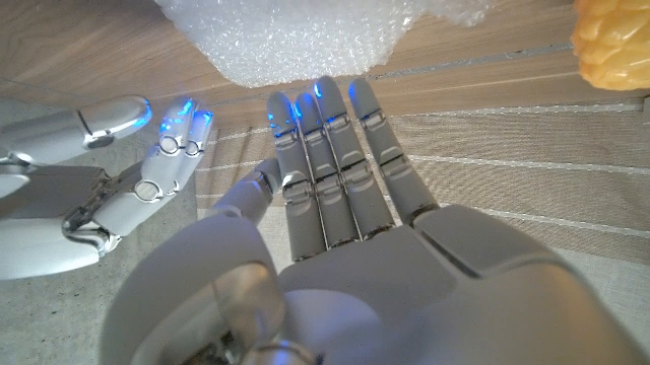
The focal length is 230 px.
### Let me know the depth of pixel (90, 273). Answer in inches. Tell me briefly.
From where the picture was taken, pixel (90, 273) is about 29.3 in away.

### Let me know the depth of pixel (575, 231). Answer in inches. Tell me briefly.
From where the picture was taken, pixel (575, 231) is about 18.7 in away.

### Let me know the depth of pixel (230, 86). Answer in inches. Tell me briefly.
From where the picture was taken, pixel (230, 86) is about 16.7 in away.

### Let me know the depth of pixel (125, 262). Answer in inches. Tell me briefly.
From where the picture was taken, pixel (125, 262) is about 32.7 in away.

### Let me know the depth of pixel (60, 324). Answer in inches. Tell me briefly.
From where the picture was taken, pixel (60, 324) is about 27.0 in away.

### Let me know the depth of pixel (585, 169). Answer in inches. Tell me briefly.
From where the picture was taken, pixel (585, 169) is about 18.1 in away.

